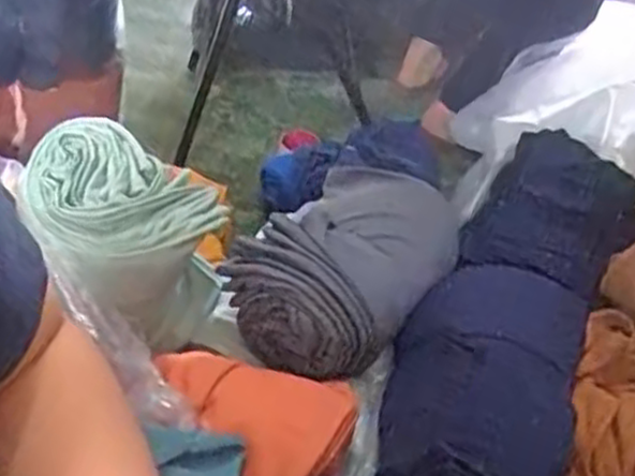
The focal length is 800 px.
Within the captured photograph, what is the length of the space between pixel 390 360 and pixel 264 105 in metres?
0.980

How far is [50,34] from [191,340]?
47.4cm

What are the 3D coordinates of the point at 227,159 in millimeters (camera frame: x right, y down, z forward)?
(-191, -168, 1704)

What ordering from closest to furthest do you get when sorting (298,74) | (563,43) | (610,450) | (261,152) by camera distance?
1. (610,450)
2. (563,43)
3. (261,152)
4. (298,74)

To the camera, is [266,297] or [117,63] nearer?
[266,297]

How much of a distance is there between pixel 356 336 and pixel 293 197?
1.514 feet

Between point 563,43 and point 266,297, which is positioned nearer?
point 266,297

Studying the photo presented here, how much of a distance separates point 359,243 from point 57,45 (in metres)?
0.520

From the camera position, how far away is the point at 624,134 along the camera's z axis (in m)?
1.494

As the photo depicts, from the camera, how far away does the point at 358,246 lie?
1.051 metres

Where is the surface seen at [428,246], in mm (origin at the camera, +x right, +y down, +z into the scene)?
(143, 10, 1044)

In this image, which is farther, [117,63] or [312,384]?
[117,63]

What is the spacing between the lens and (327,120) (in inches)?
73.52

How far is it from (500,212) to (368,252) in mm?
521

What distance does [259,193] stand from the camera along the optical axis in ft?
5.209

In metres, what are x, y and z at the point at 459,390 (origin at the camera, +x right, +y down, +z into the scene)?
(0.169, 0.182, 0.966)

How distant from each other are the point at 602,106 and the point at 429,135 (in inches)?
13.95

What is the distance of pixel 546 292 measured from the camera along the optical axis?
1100 millimetres

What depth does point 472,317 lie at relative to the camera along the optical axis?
1.020 m

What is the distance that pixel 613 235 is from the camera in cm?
148.8

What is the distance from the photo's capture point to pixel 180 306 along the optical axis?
1.106 metres

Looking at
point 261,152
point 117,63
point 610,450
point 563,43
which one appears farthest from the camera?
point 261,152

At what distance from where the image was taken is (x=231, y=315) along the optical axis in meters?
1.080
